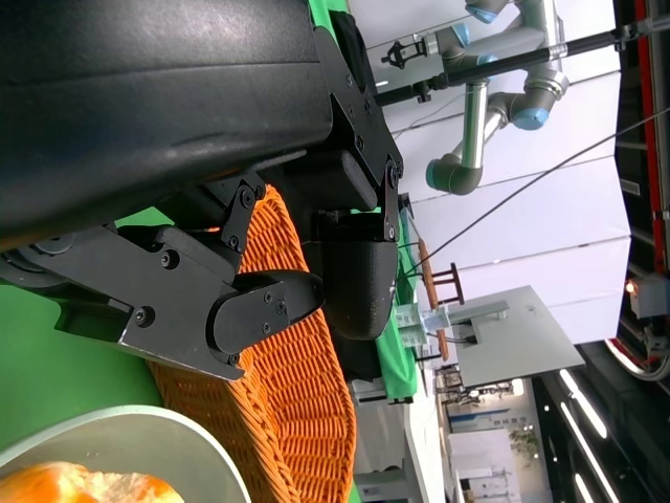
* **point (481, 84) range from camera (centimetres):** 125
* **point (210, 363) range from camera (centimetres):** 9
* **point (460, 326) range from camera (centimetres):** 148
* **point (386, 60) range from camera (centimetres):** 128
* **point (384, 23) range from camera (centimetres):** 165
* **point (366, 108) range from camera (centimetres):** 12
* **point (141, 383) camera range (centimetres):** 28
